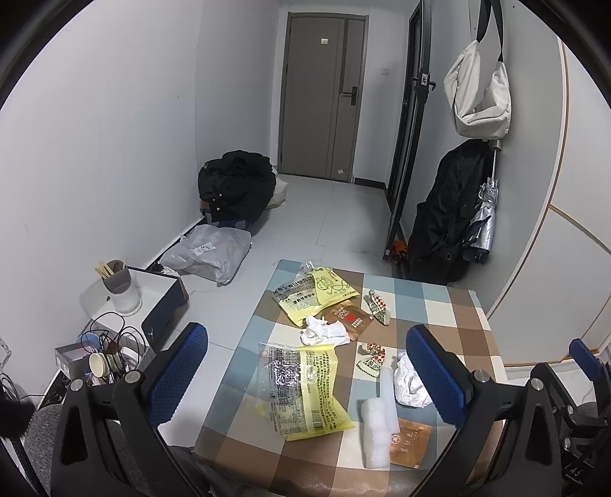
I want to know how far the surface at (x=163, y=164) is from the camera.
888 mm
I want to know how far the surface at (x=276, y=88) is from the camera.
1932 mm
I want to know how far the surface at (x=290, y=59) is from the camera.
1755 mm
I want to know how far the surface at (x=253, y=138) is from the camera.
1849 mm
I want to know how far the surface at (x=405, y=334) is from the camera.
334 mm
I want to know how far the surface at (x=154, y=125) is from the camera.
743 mm
